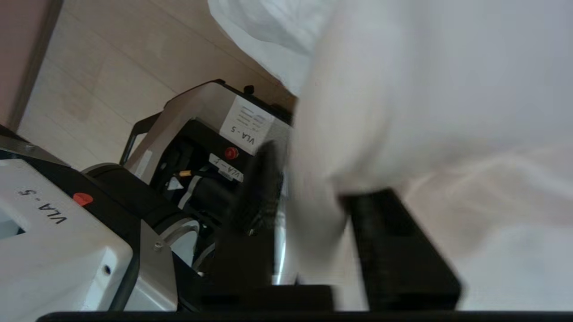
Query: I want to know how far point (264, 14) is from the camera. Answer in millimeters. A rough figure will do.
Result: The camera is 312 mm from point (264, 14).
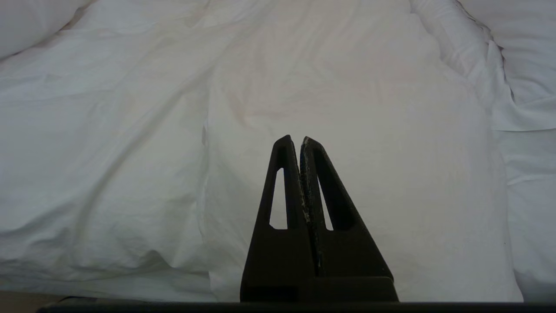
Query: I want to know how far point (200, 98) is from the camera. Answer in millimeters. A rough figure will do.
Result: The camera is 403 mm from point (200, 98).
